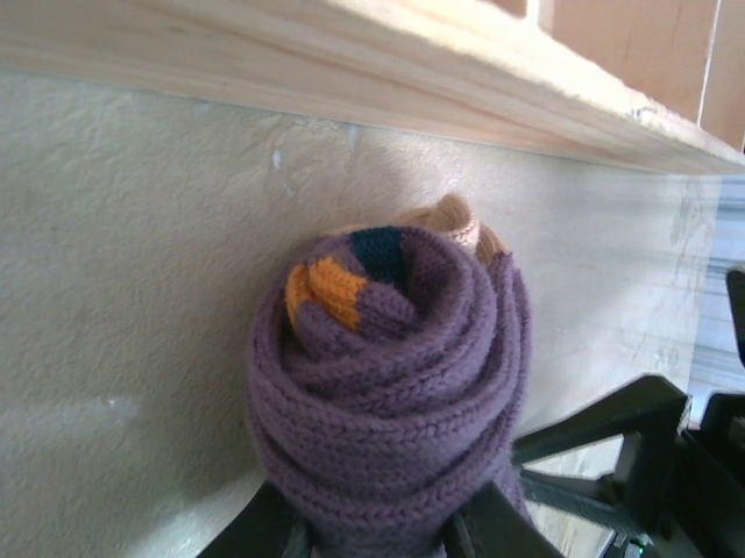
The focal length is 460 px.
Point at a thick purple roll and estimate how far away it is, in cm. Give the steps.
Location: (389, 348)
Endpoints: (248, 392), (523, 392)
Apparent size = 523 - 248 = 275 px
True size ~ 4.3 cm
Distance = focal length * true size / apparent size = 460 * 4.3 / 275 = 7.2 cm
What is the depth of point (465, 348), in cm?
6.7
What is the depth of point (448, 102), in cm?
7.4
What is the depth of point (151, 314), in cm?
7.7
